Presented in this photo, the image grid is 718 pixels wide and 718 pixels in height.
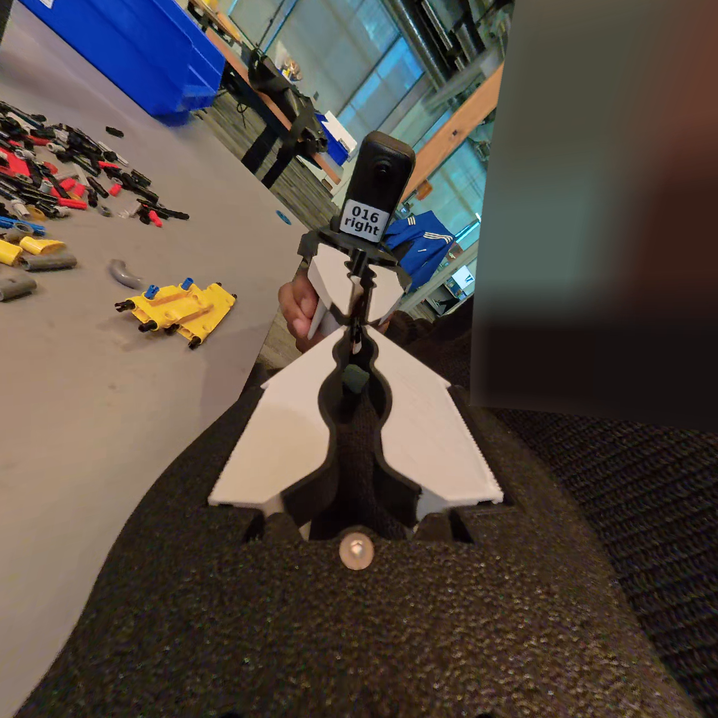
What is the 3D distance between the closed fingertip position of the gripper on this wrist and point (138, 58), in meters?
0.468

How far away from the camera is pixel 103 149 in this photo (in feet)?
0.879

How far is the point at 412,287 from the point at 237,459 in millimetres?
2283

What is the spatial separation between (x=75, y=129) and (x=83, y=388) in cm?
25.1

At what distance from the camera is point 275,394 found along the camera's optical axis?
9.2cm

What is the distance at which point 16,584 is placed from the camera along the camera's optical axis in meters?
0.095

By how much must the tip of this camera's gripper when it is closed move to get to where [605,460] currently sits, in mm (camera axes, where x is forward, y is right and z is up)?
(5, 129, -68)

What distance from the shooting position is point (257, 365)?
27.1 centimetres

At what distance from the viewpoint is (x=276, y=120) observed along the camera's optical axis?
1.411m

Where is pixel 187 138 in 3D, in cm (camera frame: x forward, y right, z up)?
(43.6, -24.9, 31.9)

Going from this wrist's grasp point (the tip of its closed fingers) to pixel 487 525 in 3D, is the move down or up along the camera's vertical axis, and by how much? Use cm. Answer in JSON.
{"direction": "down", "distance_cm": 4.7}

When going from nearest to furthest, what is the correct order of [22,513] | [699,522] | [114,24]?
[22,513] → [699,522] → [114,24]

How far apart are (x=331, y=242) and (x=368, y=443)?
159 mm

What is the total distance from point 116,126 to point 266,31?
6468mm

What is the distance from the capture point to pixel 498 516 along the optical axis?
2.41 inches

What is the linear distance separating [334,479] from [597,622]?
54 mm

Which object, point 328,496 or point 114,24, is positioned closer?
point 328,496

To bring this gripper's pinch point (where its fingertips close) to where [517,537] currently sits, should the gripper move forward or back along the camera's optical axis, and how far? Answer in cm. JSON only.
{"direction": "back", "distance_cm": 9.5}

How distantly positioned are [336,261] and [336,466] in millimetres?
155

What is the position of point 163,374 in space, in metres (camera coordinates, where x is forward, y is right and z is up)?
(0.178, -0.116, -0.009)

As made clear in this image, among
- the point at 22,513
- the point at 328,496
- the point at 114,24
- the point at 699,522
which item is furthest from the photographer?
the point at 114,24

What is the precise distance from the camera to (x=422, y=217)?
7.544 ft

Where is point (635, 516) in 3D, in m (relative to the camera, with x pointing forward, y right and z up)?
(0.145, 0.133, -0.076)

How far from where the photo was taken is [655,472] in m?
0.145

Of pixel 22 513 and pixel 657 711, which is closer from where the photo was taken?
pixel 657 711

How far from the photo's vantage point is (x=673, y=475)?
141 mm
